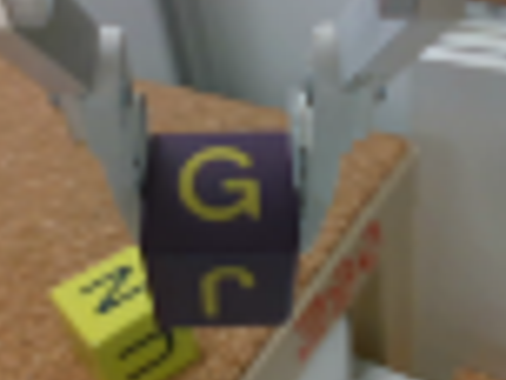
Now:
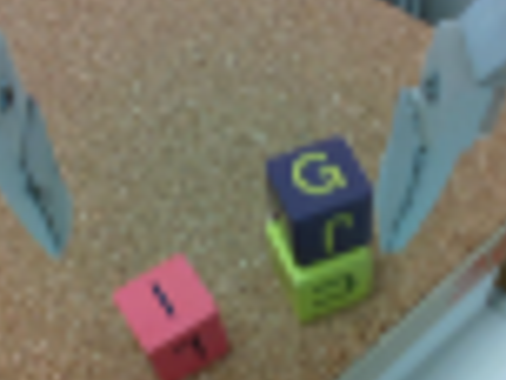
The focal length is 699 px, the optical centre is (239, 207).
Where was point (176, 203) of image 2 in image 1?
out of view
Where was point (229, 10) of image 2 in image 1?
[6, 117]
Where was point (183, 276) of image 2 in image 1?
out of view
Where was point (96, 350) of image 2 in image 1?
out of view
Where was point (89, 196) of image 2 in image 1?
out of view
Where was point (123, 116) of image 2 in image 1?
out of view
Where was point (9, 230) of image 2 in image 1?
out of view
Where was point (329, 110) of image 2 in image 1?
hidden
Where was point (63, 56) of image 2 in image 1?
out of view
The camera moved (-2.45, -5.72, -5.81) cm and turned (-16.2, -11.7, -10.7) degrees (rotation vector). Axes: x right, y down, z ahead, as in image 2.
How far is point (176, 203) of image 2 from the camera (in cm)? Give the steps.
Same point in image 1: out of view, so can't triangulate
Estimated depth ≈ 36.7 cm
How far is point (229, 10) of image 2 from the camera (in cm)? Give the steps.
Same point in image 1: (6, 117)
Lens distortion: small
Corrected for the turn = (6, 117) rotated by (16.2, 11.7, 10.7) degrees = (184, -119)
Parallax in y = -119 - 10 = -129 px
Pixels from centre = -119 - 207 = -326 px
Depth = (focal length * move down - pixels from centre * move ahead) / parallax = (699 * (-5.72) - (-326) * (-5.81)) / (-129) = (-3998.28 - 1894.06) / (-129) = -5892.34 / (-129) = 45.7 cm
